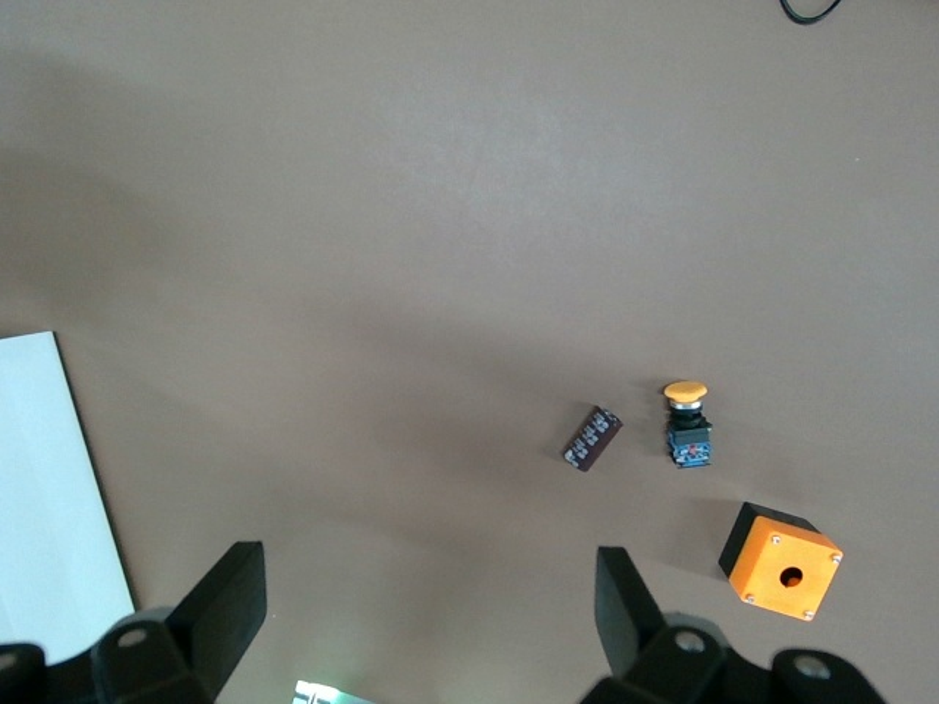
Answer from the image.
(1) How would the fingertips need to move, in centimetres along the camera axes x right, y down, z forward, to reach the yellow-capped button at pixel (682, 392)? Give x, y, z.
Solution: 21.0, -2.4, 37.5
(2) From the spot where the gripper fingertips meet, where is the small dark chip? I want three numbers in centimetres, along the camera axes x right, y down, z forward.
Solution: 13.6, 1.0, 38.6
